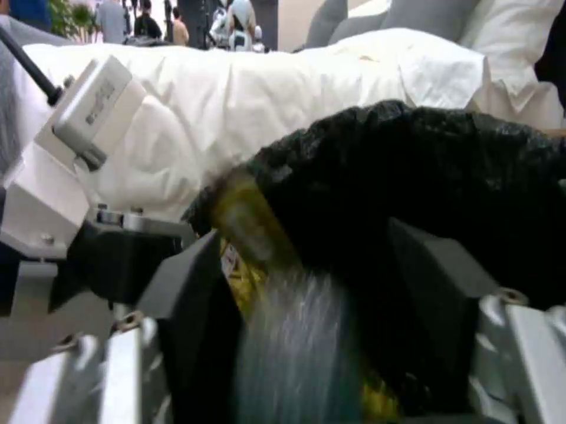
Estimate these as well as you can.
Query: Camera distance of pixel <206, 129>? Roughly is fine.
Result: ~59 centimetres
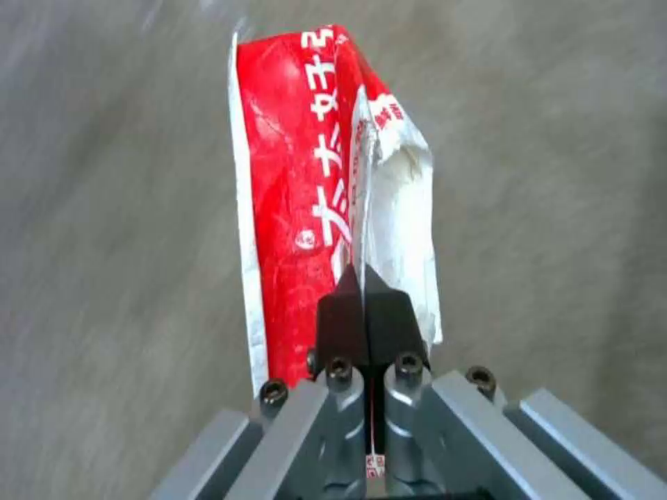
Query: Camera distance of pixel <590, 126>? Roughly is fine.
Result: ~43 centimetres
